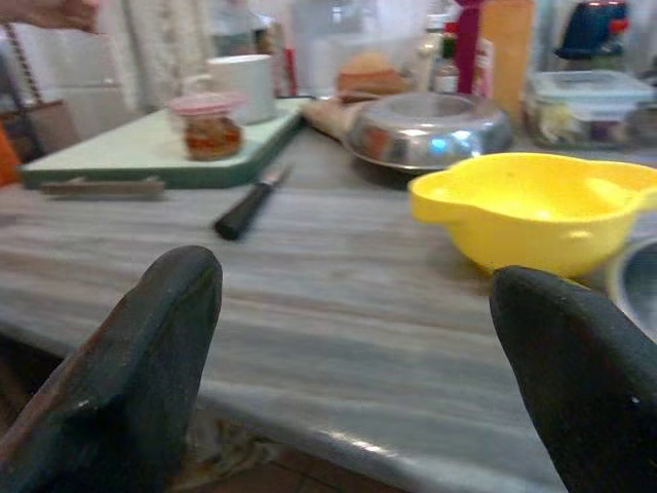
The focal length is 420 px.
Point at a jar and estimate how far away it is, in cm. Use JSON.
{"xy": [208, 130], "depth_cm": 42.8}
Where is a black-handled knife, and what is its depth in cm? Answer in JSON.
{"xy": [236, 221], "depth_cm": 32.8}
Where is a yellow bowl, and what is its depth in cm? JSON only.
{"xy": [528, 207], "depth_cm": 28.0}
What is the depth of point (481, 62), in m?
0.454
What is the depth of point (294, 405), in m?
0.186
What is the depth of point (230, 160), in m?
0.438
